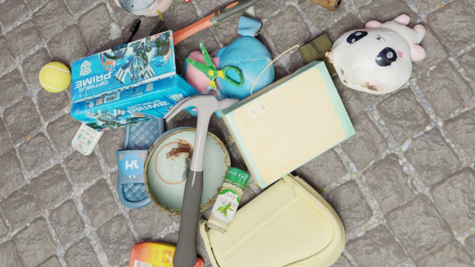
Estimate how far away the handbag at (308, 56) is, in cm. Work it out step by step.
Edge pixels: (266, 64), (335, 73)
True span parallel to the image plane ≈ 12.2 cm
Span in pixels = sqrt((335 - 266)^2 + (73 - 64)^2) = 70 px
Focal length ≈ 520 px
Distance = focal length * true span / span in pixels = 520 * 12.2 / 70 = 90.6 cm
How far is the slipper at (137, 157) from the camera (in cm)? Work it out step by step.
Edge pixels: (146, 120), (130, 208)
True span parallel to the image plane ≈ 17.4 cm
Span in pixels = sqrt((146 - 130)^2 + (208 - 120)^2) = 89 px
Distance = focal length * true span / span in pixels = 520 * 17.4 / 89 = 101.7 cm
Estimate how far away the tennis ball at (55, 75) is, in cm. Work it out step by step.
Edge pixels: (38, 76), (71, 76)
True span parallel to the image plane ≈ 6.9 cm
Span in pixels = 71 - 38 = 33 px
Distance = focal length * true span / span in pixels = 520 * 6.9 / 33 = 108.7 cm
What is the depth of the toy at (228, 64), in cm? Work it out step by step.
Edge pixels: (185, 60), (272, 60)
True span parallel to the image plane ≈ 16.3 cm
Span in pixels = 272 - 185 = 87 px
Distance = focal length * true span / span in pixels = 520 * 16.3 / 87 = 97.4 cm
